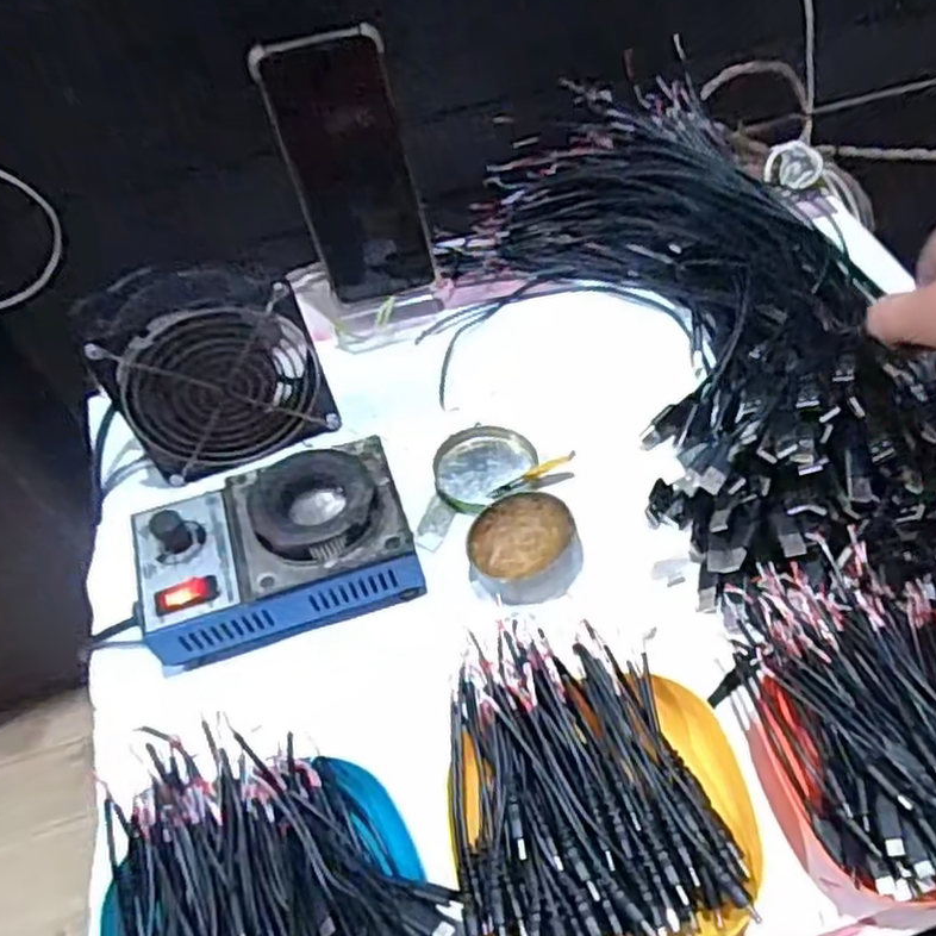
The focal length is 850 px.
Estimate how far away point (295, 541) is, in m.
0.461
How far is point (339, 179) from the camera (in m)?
0.568
